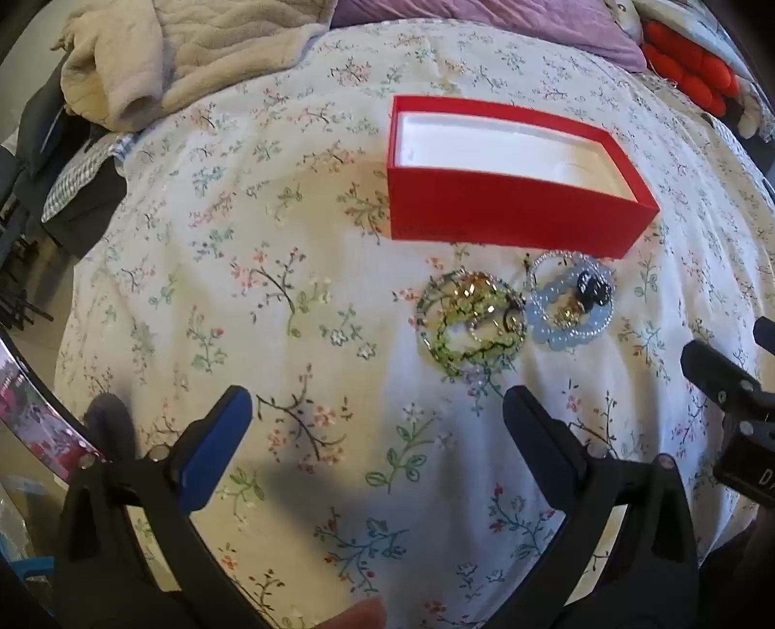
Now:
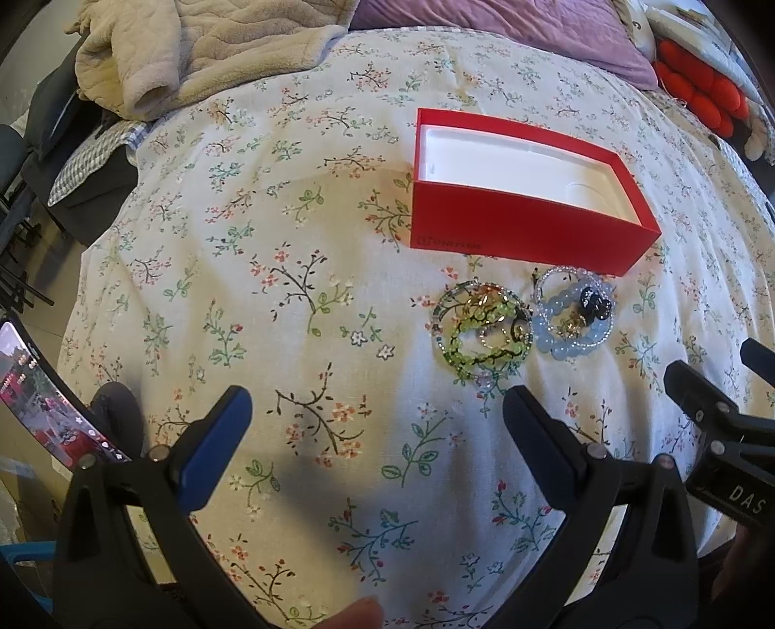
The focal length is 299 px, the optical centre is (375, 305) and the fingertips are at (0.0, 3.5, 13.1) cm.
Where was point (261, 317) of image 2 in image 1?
[241, 320]
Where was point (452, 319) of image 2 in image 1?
[438, 313]
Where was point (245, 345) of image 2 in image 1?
[226, 350]
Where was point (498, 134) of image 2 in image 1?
[480, 117]
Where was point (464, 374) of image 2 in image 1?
[453, 371]
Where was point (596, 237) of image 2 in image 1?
[590, 217]
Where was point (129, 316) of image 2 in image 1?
[118, 326]
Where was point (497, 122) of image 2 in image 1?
[479, 104]
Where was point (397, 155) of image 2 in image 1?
[377, 146]
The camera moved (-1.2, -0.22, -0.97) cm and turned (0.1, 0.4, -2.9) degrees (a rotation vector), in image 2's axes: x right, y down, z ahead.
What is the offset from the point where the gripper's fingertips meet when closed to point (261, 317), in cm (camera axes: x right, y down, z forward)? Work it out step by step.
In image 1: (241, 320)
Lens distortion: too large to triangulate
Estimated depth ~ 18.0 cm
Right of the camera ~ -7.2 cm
Down from the camera ~ 0.8 cm
From the fingertips = (right, down, depth) - fingertips = (-7.2, 0.8, 18.0) - (0.0, 3.5, 13.1) = (-7.2, -2.7, 4.9) cm
Between the fingers? no
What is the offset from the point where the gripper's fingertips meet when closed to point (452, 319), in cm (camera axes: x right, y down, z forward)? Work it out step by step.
In image 1: (438, 313)
Lens distortion: small
With the camera's turn undone = (438, 313) rotated by (-0.1, -0.4, 2.9) degrees = (435, 317)
Shift in x = 435 - 452 = -17 px
Pixels from centre = 435 - 375 = 60 px
Depth = (focal length * move right - pixels from centre * move ahead) / shift = (299 * (-1.2) - 60 * (-0.97)) / (-17) = (-358.8 - (-58.2)) / (-17) = -300.6 / (-17) = 17.7 cm
Right of the camera ~ 4.7 cm
Down from the camera ~ 0.9 cm
From the fingertips = (right, down, depth) - fingertips = (4.7, 0.9, 17.7) - (0.0, 3.5, 13.1) = (4.7, -2.6, 4.6) cm
Between the fingers? no
